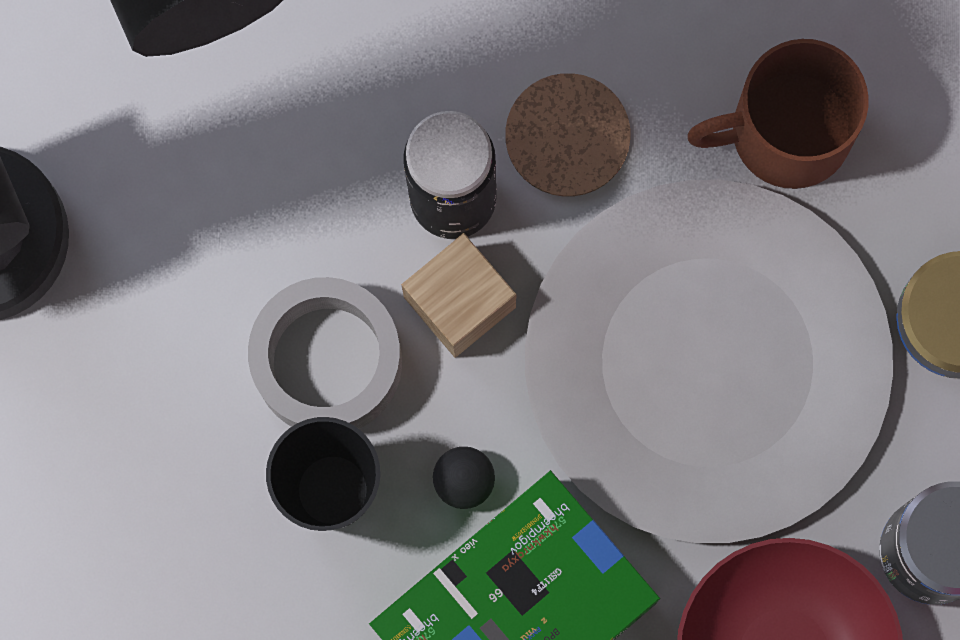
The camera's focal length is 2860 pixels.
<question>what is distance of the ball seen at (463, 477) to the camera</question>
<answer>Around 1.94 m.</answer>
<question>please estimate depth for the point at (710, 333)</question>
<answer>Around 1.99 m.</answer>
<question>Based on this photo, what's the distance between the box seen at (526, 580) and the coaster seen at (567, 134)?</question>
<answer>Around 0.33 m.</answer>
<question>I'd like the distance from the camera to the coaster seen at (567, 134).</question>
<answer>Around 2.01 m.</answer>
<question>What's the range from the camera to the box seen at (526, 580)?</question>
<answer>Around 1.90 m.</answer>
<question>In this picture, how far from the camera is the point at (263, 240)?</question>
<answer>Around 2.01 m.</answer>
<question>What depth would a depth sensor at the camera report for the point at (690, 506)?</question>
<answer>Around 1.96 m.</answer>
